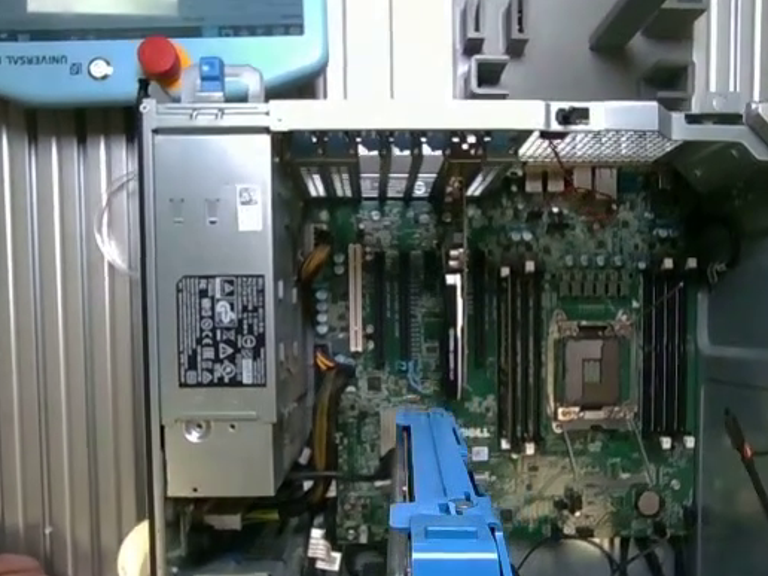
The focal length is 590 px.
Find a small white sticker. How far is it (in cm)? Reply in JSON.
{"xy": [249, 195], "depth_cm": 33.1}
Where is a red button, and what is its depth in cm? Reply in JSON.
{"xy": [160, 58], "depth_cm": 42.7}
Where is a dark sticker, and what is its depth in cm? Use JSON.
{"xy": [222, 308], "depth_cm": 33.4}
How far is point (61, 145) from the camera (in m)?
0.492
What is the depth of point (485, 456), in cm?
49.6
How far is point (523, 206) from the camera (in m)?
0.474
